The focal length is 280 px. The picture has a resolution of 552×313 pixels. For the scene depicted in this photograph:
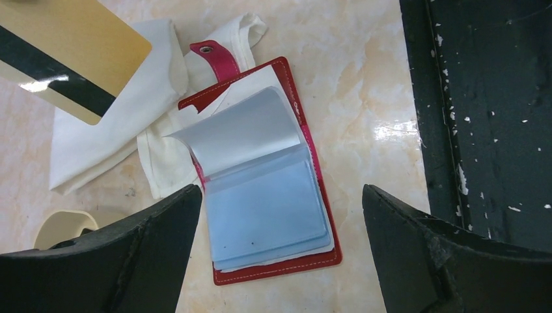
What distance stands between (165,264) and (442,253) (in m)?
0.093

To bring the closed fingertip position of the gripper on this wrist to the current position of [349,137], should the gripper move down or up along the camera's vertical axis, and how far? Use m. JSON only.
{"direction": "up", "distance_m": 0.033}

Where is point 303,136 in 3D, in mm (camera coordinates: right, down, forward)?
(17, -15, 209)

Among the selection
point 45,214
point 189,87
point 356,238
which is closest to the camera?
point 356,238

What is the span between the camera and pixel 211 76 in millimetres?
256

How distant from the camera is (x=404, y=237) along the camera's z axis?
0.322 feet

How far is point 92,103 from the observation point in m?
0.145

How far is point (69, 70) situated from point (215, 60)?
112 millimetres

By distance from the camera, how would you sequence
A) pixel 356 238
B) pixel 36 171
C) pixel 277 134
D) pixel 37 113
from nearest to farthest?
pixel 356 238
pixel 277 134
pixel 36 171
pixel 37 113

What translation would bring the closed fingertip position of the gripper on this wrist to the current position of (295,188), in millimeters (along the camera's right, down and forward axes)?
(10, 3, 51)

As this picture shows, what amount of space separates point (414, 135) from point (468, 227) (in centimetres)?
6.3

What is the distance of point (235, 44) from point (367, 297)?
210mm

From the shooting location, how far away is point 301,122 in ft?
0.694

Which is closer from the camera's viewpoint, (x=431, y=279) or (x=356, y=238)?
(x=431, y=279)

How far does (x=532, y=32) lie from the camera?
0.164 meters

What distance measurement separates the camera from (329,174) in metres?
0.203

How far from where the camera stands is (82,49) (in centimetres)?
13.7

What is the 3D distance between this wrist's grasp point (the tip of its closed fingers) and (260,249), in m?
0.072

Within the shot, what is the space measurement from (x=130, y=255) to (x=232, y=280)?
0.146 meters

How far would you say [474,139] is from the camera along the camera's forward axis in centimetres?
16.8

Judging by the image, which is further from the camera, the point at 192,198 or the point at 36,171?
the point at 36,171

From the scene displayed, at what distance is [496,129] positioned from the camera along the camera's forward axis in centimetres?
16.3

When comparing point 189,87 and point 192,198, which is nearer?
point 192,198

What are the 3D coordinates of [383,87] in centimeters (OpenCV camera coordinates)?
(7.3, -4.9, 19.9)

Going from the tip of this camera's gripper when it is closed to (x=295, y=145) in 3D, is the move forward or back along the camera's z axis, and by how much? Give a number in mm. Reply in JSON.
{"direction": "forward", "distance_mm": 61}

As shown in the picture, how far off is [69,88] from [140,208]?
16.3 centimetres

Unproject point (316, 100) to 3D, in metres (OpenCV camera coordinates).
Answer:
(0.028, -0.043, 0.219)
